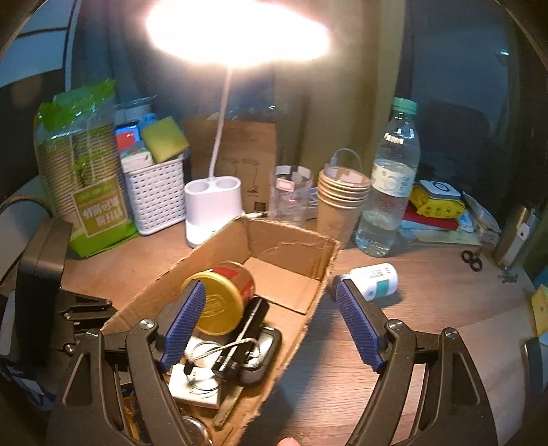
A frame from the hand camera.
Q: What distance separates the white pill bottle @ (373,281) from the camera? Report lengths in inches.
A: 8.4 in
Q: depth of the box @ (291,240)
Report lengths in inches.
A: 9.7 in
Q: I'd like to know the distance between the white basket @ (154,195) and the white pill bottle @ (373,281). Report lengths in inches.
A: 12.8 in
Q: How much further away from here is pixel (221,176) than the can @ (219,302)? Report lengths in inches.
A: 7.9 in
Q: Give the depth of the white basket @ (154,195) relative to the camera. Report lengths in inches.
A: 11.5 in
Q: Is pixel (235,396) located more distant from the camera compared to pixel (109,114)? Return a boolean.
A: false
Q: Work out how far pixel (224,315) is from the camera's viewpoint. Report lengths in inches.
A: 6.1 in
